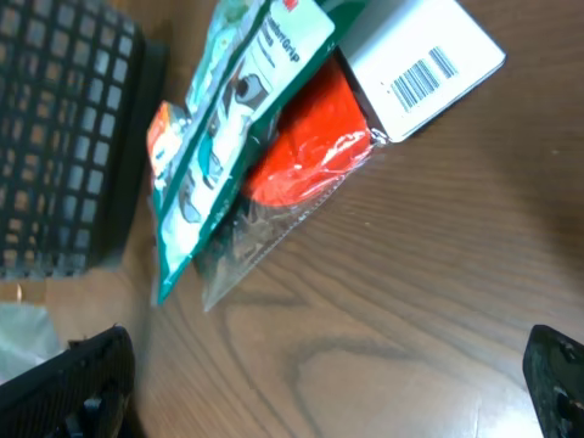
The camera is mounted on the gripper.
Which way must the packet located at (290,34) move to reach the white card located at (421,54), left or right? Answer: right
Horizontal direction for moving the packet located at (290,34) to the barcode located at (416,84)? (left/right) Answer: right
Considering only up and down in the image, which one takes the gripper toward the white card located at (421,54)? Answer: up
